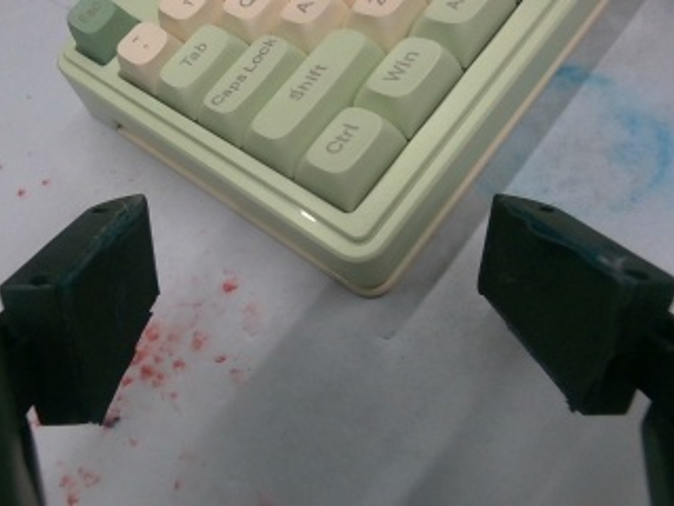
Query: Tell me if the Ctrl key would slide into a 5 cm opening without touching the sides. Yes or no?
Result: Yes
